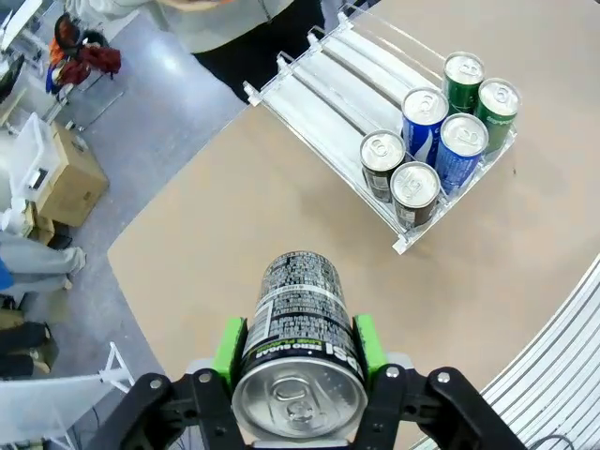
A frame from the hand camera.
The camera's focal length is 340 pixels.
Please report the distance between the lens and the black can @ (x=298, y=304).
(A) 273 mm
(B) 135 mm
(B) 135 mm
From the camera's viewpoint, is the spot at pixel (x=562, y=416) closer in than the spot at pixel (x=43, y=54)?
(A) Yes
(B) No
(A) Yes
Work out how far the spot at pixel (x=323, y=57) is from the camera's viewpoint.
(A) 160 mm
(B) 298 mm
(C) 553 mm
(C) 553 mm
